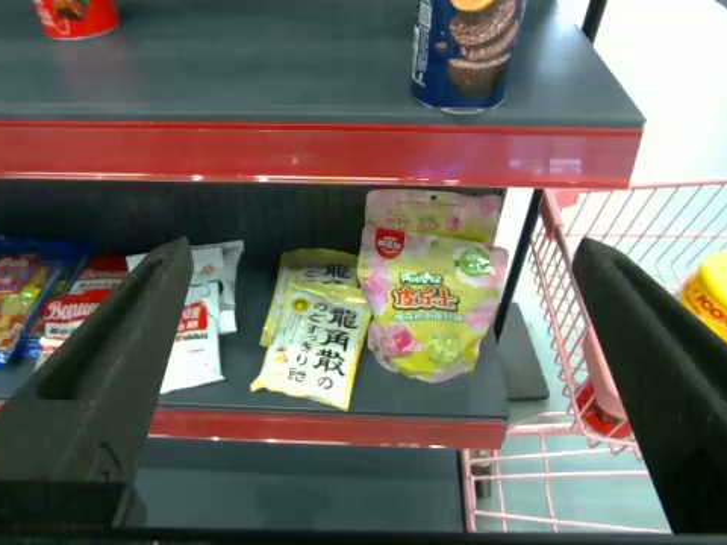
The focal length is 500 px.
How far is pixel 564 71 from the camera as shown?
37.9 centimetres

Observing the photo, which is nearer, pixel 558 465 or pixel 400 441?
pixel 400 441

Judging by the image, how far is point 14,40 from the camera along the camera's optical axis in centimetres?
45.5

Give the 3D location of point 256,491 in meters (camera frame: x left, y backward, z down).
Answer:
(0.213, -0.966, 0.435)

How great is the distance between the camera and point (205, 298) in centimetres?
70.7

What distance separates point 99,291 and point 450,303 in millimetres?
514

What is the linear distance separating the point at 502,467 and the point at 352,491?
0.336 m

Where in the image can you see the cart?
(677, 197)

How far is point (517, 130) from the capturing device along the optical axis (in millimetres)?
333

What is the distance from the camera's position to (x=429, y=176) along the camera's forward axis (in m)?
0.342

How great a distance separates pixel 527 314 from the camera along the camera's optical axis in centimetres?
137.4

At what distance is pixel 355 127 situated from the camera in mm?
334

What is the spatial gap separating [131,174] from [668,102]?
2827 millimetres

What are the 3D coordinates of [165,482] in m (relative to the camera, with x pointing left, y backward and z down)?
(0.398, -0.970, 0.422)

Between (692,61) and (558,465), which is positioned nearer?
(558,465)

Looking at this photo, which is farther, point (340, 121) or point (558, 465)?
point (558, 465)

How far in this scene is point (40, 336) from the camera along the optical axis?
0.704 m

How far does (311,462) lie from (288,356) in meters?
0.426
